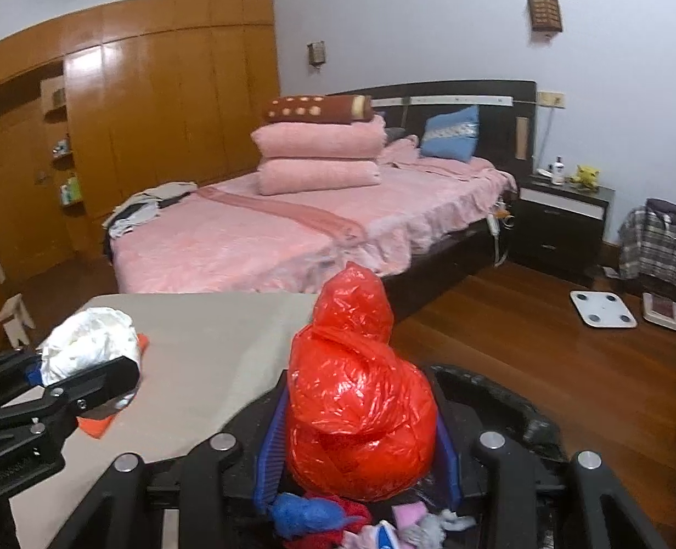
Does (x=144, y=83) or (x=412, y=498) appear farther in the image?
(x=144, y=83)

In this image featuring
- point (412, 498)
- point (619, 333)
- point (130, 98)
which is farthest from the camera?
point (130, 98)

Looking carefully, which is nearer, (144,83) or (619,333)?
(619,333)

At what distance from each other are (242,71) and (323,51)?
98.0cm

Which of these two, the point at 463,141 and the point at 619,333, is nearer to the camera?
the point at 619,333

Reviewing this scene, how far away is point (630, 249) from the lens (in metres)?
1.18

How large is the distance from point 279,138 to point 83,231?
2.63 m

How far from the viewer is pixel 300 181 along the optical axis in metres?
1.51

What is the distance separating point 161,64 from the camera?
252.4 centimetres

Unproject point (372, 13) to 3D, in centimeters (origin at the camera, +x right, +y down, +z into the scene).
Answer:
(24.8, -216.1, 215.5)

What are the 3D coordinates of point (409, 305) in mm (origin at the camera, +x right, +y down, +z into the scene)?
(282, 122, 1320)

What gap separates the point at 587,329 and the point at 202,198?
6.763 ft

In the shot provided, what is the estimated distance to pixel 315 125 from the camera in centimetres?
143.9

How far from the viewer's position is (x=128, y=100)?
8.047ft

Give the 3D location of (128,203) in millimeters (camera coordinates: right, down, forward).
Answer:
(-1271, -442, 1724)

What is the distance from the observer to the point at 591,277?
1339mm

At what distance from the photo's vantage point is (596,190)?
131.4 centimetres

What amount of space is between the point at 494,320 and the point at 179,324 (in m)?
1.18

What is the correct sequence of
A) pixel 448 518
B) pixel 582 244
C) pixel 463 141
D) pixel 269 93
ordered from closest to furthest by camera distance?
pixel 448 518 → pixel 582 244 → pixel 463 141 → pixel 269 93

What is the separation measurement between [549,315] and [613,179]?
3.098 feet

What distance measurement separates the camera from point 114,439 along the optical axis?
319 millimetres

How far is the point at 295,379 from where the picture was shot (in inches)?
3.81

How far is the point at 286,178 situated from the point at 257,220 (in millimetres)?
376
